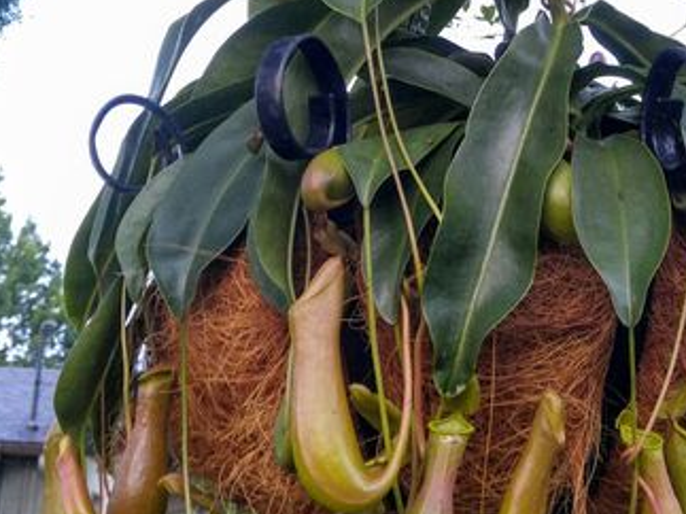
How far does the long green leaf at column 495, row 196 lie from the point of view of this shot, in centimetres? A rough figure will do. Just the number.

102

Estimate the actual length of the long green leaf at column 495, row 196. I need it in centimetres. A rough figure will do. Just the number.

20

